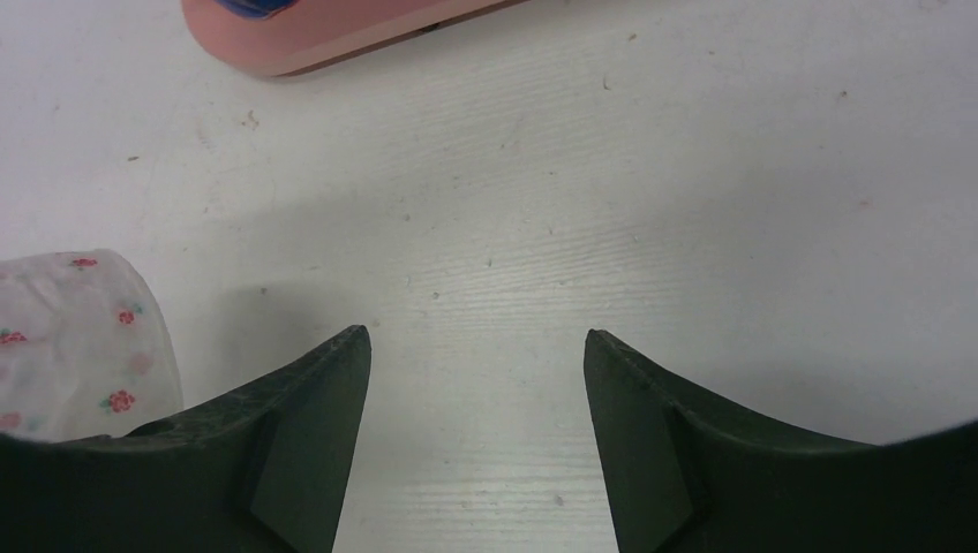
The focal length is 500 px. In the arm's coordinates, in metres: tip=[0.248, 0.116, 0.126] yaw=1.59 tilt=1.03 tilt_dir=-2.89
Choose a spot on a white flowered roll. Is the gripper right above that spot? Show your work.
White flowered roll: at (90, 377)
Going straight down, the gripper lands at: (565, 335)
Gap right in the picture ≈ -0.178 m
Gap up in the picture ≈ -0.018 m
Picture right, in the arm's axes = (cos(yaw), sin(yaw)) = (cos(1.59), sin(1.59)) = (-0.019, 1.000)
Picture up, in the arm's axes = (-sin(yaw), cos(yaw)) = (-1.000, -0.019)
Move = gap right × picture right + gap up × picture up = -0.178 × (-0.019, 1.000) + (-0.018) × (-1.000, -0.019) = (0.021, -0.178) m
Goal = tip + move = (0.248, 0.116) + (0.021, -0.178) = (0.269, -0.062) m
Distance to move = √(0.021² + (-0.178)²) = 0.179 m
Lined up (within 0.02 m)? 0.179 ≥ 0.02, so no
